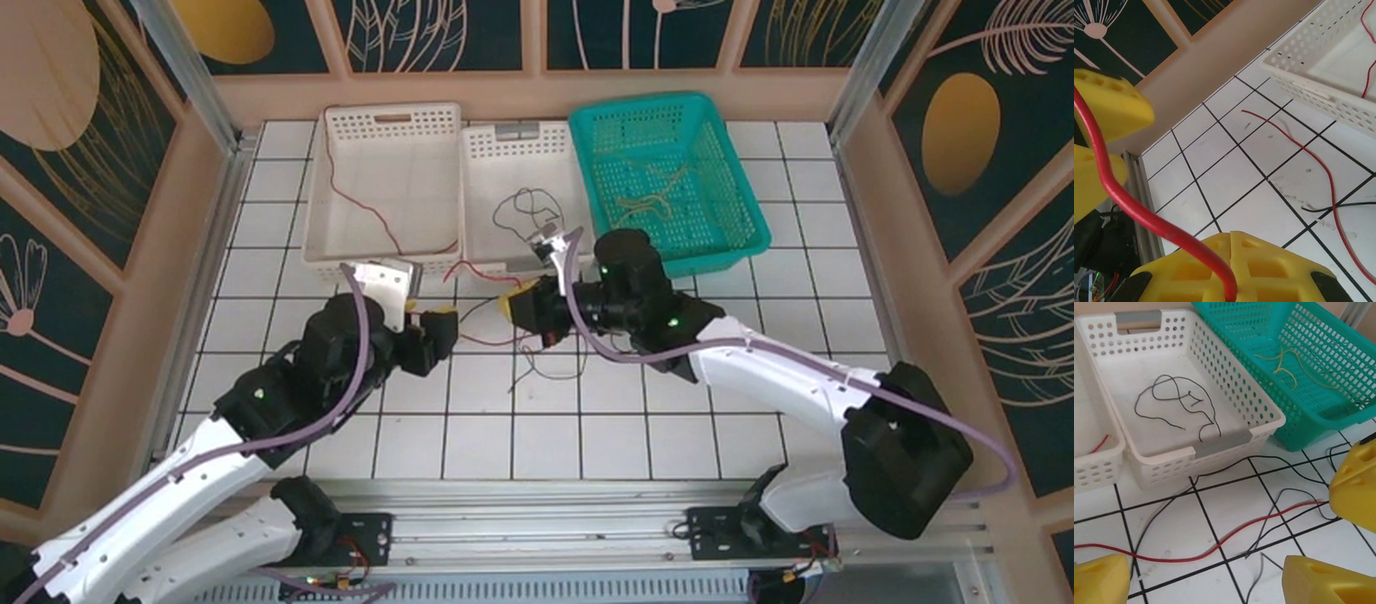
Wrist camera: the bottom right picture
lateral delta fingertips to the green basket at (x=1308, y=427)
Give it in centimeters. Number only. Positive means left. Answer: -14.1
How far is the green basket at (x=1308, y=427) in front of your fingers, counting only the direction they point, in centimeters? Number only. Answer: 28.9
